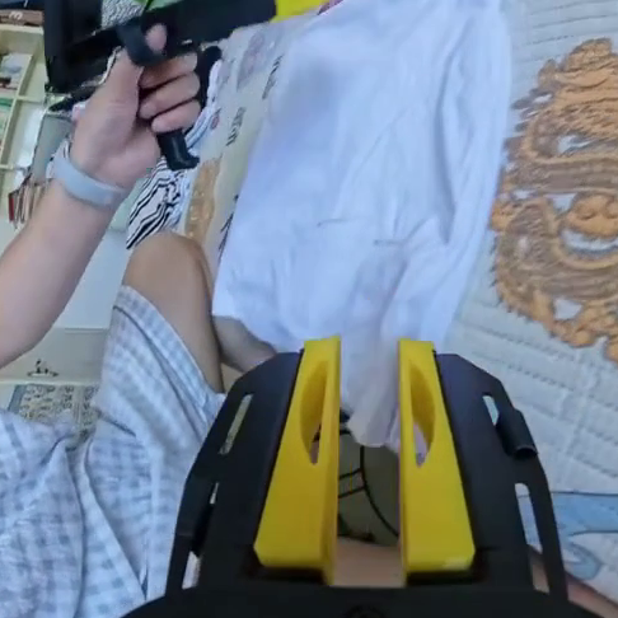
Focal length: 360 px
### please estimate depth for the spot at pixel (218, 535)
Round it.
0.06 metres.

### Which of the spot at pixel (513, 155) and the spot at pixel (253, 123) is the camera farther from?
The spot at pixel (253, 123).

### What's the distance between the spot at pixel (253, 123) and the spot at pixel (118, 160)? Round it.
0.24 metres.

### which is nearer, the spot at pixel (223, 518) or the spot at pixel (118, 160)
The spot at pixel (223, 518).

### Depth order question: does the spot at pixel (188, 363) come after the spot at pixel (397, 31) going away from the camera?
Yes.

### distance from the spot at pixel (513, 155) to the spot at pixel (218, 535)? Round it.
0.19 metres.

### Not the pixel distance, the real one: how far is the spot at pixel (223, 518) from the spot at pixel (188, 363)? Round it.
0.45 metres.

